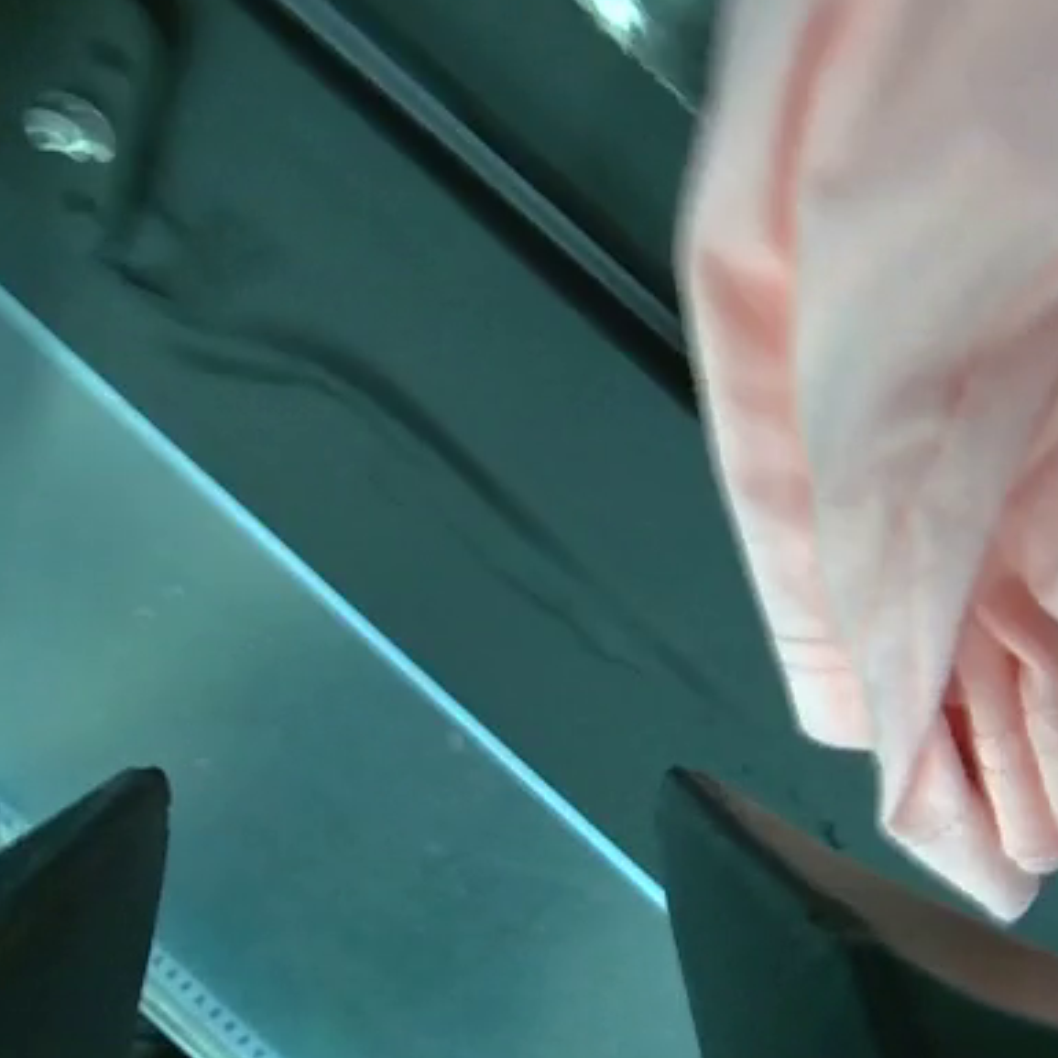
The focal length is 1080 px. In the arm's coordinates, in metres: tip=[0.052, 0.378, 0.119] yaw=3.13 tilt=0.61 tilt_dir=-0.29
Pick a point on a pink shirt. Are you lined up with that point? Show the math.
Pink shirt: pixel (990, 226)
Spot straight below the gripper: (709, 456)
Gap right in the image ≈ 0.039 m
Gap up in the image ≈ 0.059 m
Image right, in the arm's axes = (cos(yaw), sin(yaw)) = (cos(3.13), sin(3.13)) = (-1.000, 0.012)
Image up, in the arm's axes = (-sin(yaw), cos(yaw)) = (-0.012, -1.000)
Move = gap right × image right + gap up × image up = 0.039 × (-1.000, 0.012) + 0.059 × (-0.012, -1.000) = (-0.040, -0.059) m
Target = tip + move = (0.052, 0.378) + (-0.040, -0.059) = (0.012, 0.319) m
Length of the move = √((-0.040)² + (-0.059)²) = 0.071 m
Lined up (within 0.02 m)? 0.071 ≥ 0.02, so no
